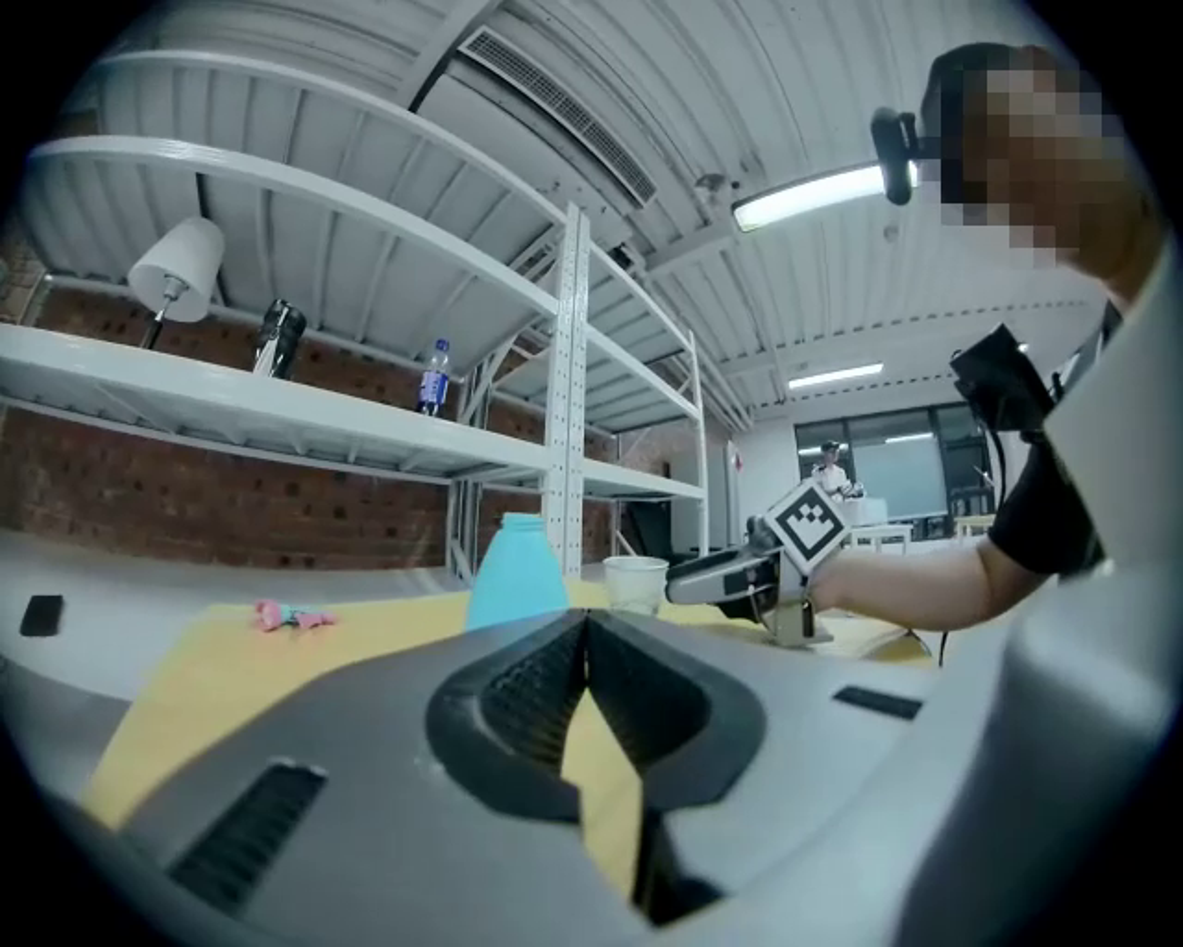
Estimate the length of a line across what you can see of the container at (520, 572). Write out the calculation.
True size ~ 5.2 cm
Edge pixels: (476, 575), (557, 557)
Size in the image = sqrt((557 - 476)**2 + (575 - 557)**2) = 83 px
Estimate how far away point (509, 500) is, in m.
1.257
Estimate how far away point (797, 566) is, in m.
0.210
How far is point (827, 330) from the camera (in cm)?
230.9
